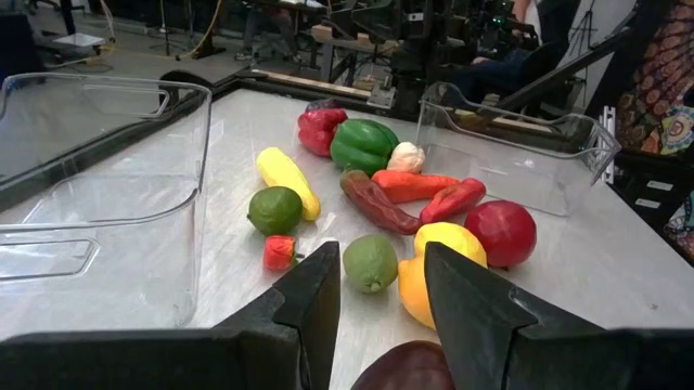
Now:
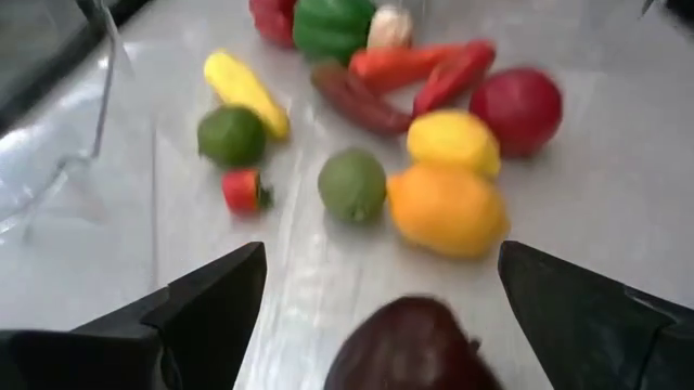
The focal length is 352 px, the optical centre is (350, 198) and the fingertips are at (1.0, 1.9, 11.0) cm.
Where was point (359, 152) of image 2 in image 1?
[380, 238]
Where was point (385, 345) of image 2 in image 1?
[399, 370]
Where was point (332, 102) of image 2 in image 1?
[355, 202]
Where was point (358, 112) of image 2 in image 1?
[378, 211]
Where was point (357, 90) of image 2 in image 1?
[379, 196]
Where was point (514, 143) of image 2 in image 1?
[498, 256]
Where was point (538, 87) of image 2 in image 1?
[518, 216]
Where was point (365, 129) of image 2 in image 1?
[382, 226]
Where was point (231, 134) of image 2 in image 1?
[280, 206]
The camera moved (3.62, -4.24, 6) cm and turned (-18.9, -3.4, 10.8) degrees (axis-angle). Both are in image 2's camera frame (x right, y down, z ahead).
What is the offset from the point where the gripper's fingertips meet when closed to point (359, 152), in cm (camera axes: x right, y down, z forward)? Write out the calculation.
Match in image 1: (380, 238)
Lens distortion: small
Without the rotation = (380, 238) rotated by (18.9, 3.4, -10.8) degrees = (398, 112)
Parallax in y = 112 − 152 = -40 px
Pixels from centre = 112 − 198 = -86 px
Depth = (focal length × move down − pixels from centre × move ahead) ÷ parallax = (352 × (-4.24) − (-86) × 6) ÷ (-40) = (-1492.48 − (-516)) ÷ (-40) = -976.48 ÷ (-40) = 24.4 cm
Right of the camera = (x − centre x) × depth ÷ focal length = (359 − 350) × 24.4 ÷ 352 = 0.6 cm
Down from the camera = (y − centre y) × depth ÷ focal length = (152 − 198) × 24.4 ÷ 352 = -3.2 cm
From the fingertips = (right, down, depth) − fingertips = (0.6, -3.2, 24.4) − (1.0, 1.9, 11.0) = (-0.4, -5.1, 13.4) cm
Between the fingers? no
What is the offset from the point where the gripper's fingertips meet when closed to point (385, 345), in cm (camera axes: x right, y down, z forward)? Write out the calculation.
Match in image 1: (399, 370)
Lens distortion: small
Without the rotation = (399, 370) rotated by (18.9, 3.4, -10.8) degrees = (434, 231)
Parallax in y = 231 − 345 = -114 px
Pixels from centre = 231 − 198 = 33 px
Depth = (focal length × move down − pixels from centre × move ahead) ÷ parallax = (352 × (-4.24) − 33 × 6) ÷ (-114) = (-1492.48 − 198) ÷ (-114) = -1690.48 ÷ (-114) = 14.8 cm
Right of the camera = (x − centre x) × depth ÷ focal length = (385 − 350) × 14.8 ÷ 352 = 1.5 cm
Down from the camera = (y − centre y) × depth ÷ focal length = (345 − 198) × 14.8 ÷ 352 = 6.2 cm
From the fingertips = (right, down, depth) − fingertips = (1.5, 6.2, 14.8) − (1.0, 1.9, 11.0) = (0.5, 4.3, 3.8) cm
Between the fingers? no
